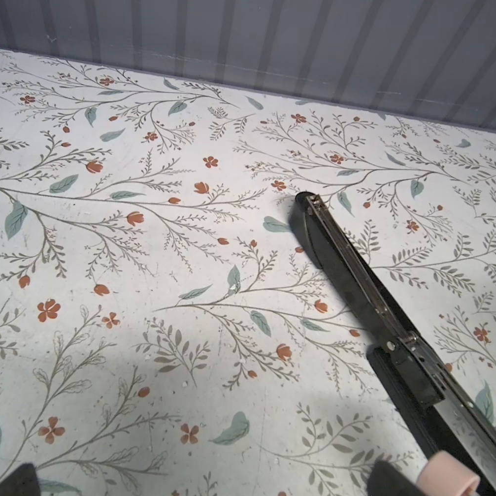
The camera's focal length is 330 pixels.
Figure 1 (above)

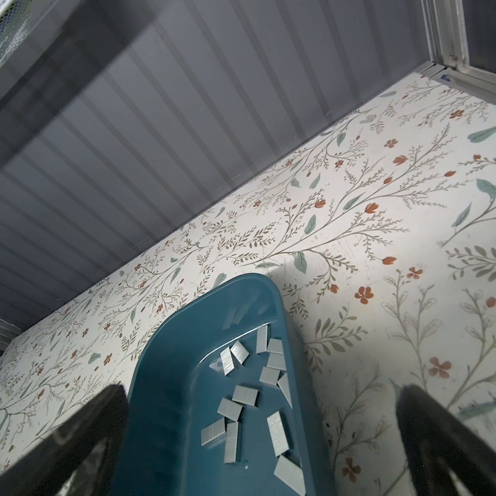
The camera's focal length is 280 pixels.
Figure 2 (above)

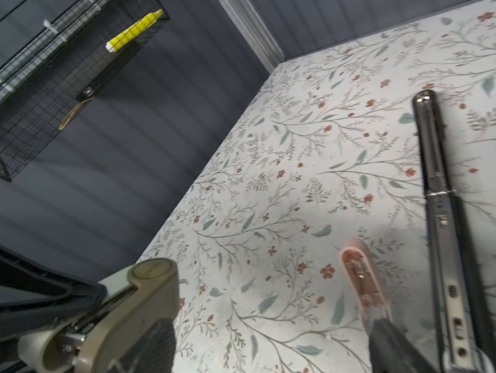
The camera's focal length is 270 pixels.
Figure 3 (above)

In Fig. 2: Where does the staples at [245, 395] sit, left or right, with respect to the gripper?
left

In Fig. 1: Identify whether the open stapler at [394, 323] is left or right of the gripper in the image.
right

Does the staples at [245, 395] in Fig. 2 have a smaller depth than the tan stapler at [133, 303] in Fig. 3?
no

